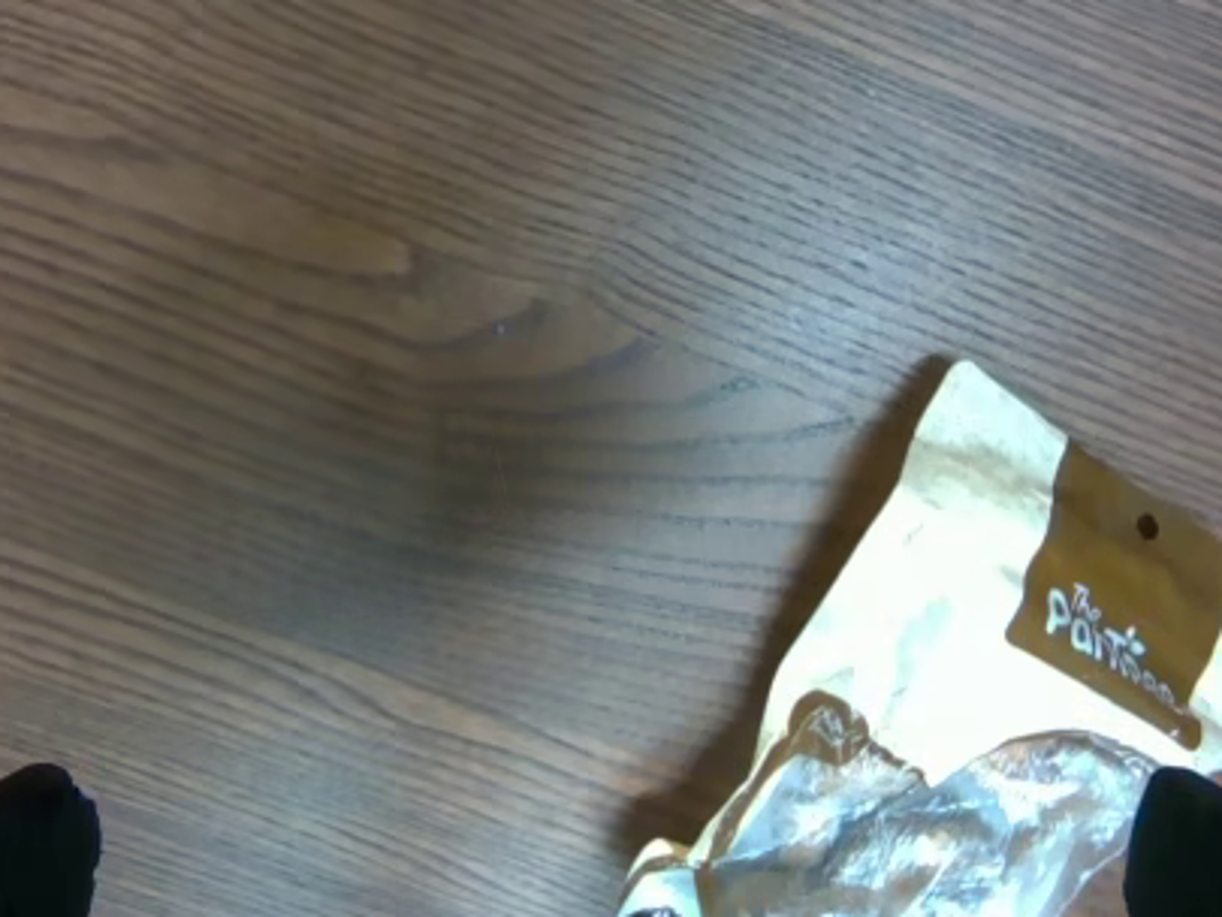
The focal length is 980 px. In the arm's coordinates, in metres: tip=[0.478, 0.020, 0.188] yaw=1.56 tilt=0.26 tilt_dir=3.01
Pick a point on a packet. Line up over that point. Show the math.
Packet: at (1048, 650)
Going straight down, the gripper lands at: (569, 462)
Offset right in the image ≈ 0.129 m
Offset up in the image ≈ -0.046 m
Image right, in the arm's axes = (cos(yaw), sin(yaw)) = (cos(1.56), sin(1.56)) = (0.011, 1.000)
Image up, in the arm's axes = (-sin(yaw), cos(yaw)) = (-1.000, 0.011)
Move = offset right · image right + offset up · image up = 0.129 · (0.011, 1.000) + (-0.046) · (-1.000, 0.011) = (0.047, 0.128) m
New position = tip + move = (0.478, 0.020) + (0.047, 0.128) = (0.525, 0.148) m
Length of the move = √(0.047² + 0.128²) = 0.136 m
Lined up already (within 0.02 m)? 0.136 ≥ 0.02, so no
